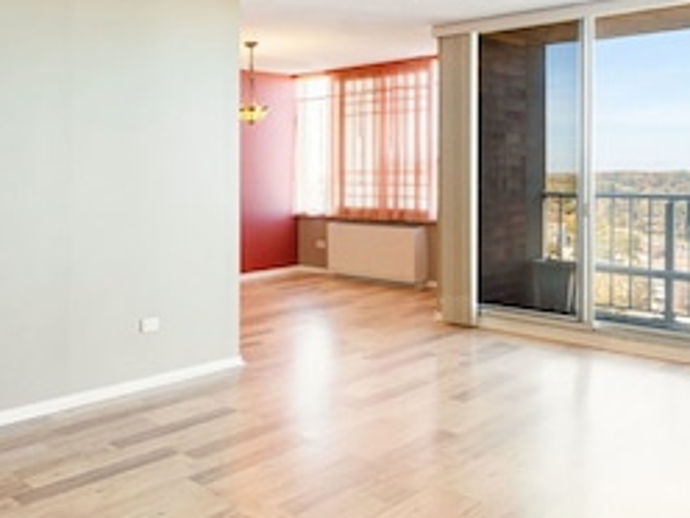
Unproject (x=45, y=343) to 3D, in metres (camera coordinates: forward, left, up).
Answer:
(3.82, 1.70, -0.47)

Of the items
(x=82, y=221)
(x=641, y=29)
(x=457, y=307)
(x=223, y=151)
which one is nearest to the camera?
(x=82, y=221)

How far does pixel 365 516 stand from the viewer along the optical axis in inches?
117

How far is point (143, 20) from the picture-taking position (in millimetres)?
4127

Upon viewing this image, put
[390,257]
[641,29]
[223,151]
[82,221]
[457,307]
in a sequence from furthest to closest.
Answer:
[390,257] > [457,307] > [641,29] > [223,151] > [82,221]

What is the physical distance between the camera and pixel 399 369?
16.7 feet

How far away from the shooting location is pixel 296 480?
128 inches

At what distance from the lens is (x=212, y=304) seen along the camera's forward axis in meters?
4.82

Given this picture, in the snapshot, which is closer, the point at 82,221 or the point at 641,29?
the point at 82,221

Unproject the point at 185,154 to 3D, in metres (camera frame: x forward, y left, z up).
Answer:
(4.51, 1.08, 0.70)

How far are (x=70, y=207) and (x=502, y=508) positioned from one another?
2.65 metres

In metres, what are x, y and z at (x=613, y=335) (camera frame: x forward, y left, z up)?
(5.95, -2.01, -0.54)

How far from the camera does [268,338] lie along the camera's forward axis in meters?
5.87

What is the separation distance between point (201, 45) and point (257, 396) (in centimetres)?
230

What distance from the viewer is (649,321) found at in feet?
19.8

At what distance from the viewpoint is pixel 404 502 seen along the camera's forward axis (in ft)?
10.2

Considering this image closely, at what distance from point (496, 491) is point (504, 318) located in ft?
11.0

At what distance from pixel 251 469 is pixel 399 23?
170 inches

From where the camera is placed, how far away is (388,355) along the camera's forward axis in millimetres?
5457

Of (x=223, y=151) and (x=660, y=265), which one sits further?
(x=660, y=265)

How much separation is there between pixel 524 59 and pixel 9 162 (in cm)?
446

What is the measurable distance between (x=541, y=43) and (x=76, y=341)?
4.47m

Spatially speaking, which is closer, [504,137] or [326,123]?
[504,137]
